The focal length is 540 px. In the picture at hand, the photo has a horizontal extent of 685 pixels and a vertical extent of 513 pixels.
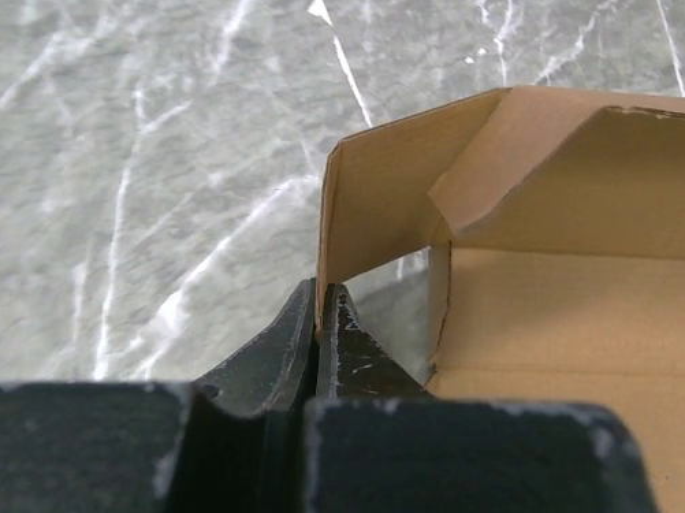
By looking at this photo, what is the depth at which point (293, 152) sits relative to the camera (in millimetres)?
261

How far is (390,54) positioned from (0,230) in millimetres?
211

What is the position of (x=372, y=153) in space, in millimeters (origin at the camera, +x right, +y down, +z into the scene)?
(8, -27, 141)

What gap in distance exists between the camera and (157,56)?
27.6cm

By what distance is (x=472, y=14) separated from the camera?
30.6 cm

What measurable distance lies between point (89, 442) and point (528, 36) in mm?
328

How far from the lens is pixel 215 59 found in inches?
10.95

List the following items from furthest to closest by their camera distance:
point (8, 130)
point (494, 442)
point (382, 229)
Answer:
point (8, 130)
point (382, 229)
point (494, 442)

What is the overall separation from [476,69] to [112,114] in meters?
0.193

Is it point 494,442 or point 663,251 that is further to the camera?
point 663,251

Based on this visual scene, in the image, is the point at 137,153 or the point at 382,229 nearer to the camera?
the point at 382,229

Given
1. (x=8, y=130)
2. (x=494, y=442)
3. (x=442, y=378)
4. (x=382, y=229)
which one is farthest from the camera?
(x=8, y=130)

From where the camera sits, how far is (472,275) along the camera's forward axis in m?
0.230

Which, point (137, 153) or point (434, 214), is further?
point (137, 153)

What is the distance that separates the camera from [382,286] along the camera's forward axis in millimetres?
239

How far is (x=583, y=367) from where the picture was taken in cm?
22.5

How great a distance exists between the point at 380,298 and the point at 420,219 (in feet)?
0.204

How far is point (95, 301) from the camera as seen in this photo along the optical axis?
0.744 ft

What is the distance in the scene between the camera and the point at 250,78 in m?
0.276

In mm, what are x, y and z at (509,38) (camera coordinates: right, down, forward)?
(96, -125, 301)

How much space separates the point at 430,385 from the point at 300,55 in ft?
0.599

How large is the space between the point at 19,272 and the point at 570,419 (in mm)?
248

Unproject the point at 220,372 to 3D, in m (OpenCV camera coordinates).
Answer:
(-0.020, 0.019, 0.087)
